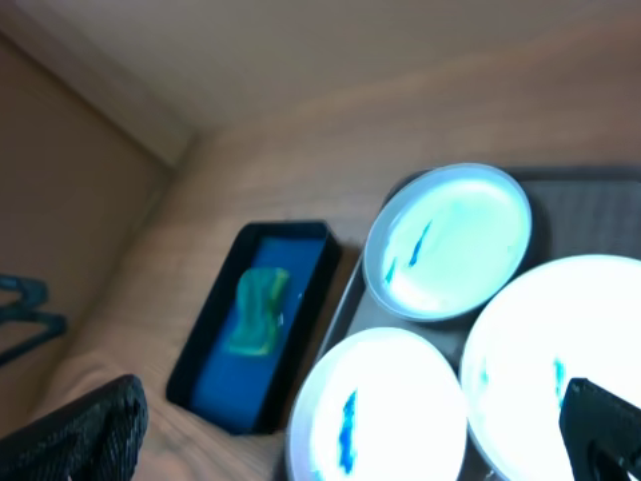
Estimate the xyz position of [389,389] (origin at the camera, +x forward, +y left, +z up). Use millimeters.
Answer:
(416, -67, -144)

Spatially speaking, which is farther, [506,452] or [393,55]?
[393,55]

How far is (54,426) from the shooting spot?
0.072 metres

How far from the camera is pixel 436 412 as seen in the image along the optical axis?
37.5 centimetres

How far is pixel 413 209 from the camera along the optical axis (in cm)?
50.7

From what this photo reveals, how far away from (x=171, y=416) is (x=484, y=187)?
0.498m

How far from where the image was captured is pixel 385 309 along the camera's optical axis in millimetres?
456

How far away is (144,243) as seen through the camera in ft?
3.085

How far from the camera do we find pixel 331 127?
0.725 meters

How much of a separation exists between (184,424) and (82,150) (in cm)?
67.7

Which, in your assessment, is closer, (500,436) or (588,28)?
(500,436)

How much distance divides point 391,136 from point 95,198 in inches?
27.74

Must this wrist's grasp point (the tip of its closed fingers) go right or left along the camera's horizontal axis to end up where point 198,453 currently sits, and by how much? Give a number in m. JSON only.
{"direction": "left", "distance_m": 0.153}

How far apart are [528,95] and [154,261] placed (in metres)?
0.716

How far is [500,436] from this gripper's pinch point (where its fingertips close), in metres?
0.292

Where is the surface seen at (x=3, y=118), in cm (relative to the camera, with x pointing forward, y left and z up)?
(88.6, 61.5, 23.8)

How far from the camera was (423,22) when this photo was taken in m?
0.580

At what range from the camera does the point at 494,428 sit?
332 mm

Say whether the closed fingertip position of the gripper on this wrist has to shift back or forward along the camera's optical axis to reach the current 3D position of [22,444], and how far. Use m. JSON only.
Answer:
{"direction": "back", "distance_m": 0.028}

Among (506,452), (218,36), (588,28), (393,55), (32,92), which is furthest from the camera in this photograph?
(32,92)

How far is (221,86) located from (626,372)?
839 mm

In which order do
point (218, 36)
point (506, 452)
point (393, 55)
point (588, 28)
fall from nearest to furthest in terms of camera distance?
point (506, 452)
point (588, 28)
point (393, 55)
point (218, 36)

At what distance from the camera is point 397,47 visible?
0.637 m

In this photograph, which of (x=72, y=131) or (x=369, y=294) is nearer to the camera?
(x=369, y=294)

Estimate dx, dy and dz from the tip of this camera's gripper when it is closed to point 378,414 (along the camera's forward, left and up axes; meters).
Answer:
(0.316, -0.049, -0.132)

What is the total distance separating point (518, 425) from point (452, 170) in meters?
0.271

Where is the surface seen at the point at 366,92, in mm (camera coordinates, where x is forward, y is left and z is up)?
(714, -78, 245)
